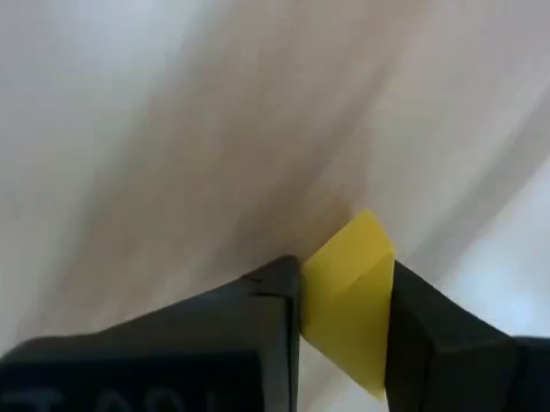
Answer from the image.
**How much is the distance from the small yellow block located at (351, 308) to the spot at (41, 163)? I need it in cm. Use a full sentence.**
The distance from the small yellow block located at (351, 308) to the spot at (41, 163) is 8.5 centimetres.

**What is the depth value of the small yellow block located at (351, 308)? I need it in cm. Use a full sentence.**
The distance between the lens and the small yellow block located at (351, 308) is 8.3 centimetres.

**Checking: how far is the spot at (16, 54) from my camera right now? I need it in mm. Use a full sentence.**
The spot at (16, 54) lies at roughly 90 millimetres from the camera.

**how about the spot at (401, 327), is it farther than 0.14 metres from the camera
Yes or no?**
no

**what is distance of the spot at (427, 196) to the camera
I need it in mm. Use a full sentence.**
The spot at (427, 196) sits 110 millimetres from the camera.

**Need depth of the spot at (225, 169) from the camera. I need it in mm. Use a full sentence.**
The estimated depth of the spot at (225, 169) from the camera is 102 millimetres.

